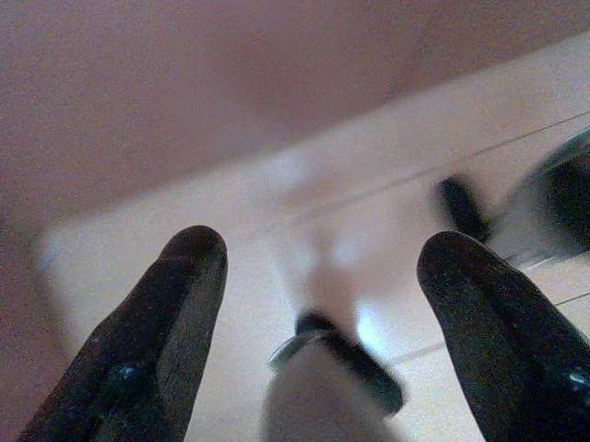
> I want the depth gap: how far behind the spot at pixel (146, 286) is the spot at pixel (441, 308)? Use a full sentence.
Subtracting the depth of the spot at pixel (146, 286) from that of the spot at pixel (441, 308) gives 2.0 cm.
> Compute the depth of the spot at pixel (392, 351) in camera coordinates. Use a full sentence.
Measured from the camera, the spot at pixel (392, 351) is 63.8 cm away.
> Could you estimate how far the spot at pixel (359, 216) is from the camera? Use a full sentence.
Seen from the camera, the spot at pixel (359, 216) lies at a depth of 65.2 cm.
> What is the depth value of the spot at pixel (362, 211)? Use a full sentence.
The range from the camera to the spot at pixel (362, 211) is 65.2 cm.
> How much distance lies between the spot at pixel (441, 308) and the spot at pixel (359, 216), point to point? Use a full sentence.
In the real scene, the spot at pixel (441, 308) and the spot at pixel (359, 216) are separated by 56.4 cm, point to point.
> What is the depth value of the spot at pixel (271, 191)? Use a full sentence.
From the lens, the spot at pixel (271, 191) is about 65.7 cm away.
> The spot at pixel (306, 190) — depth? Use a full sentence.
From where the picture was taken, the spot at pixel (306, 190) is about 65.5 cm away.
> what is distance between the spot at pixel (271, 191) and the spot at pixel (362, 211)
Use a full sentence.
In the real scene, the spot at pixel (271, 191) and the spot at pixel (362, 211) are separated by 16.4 cm, point to point.
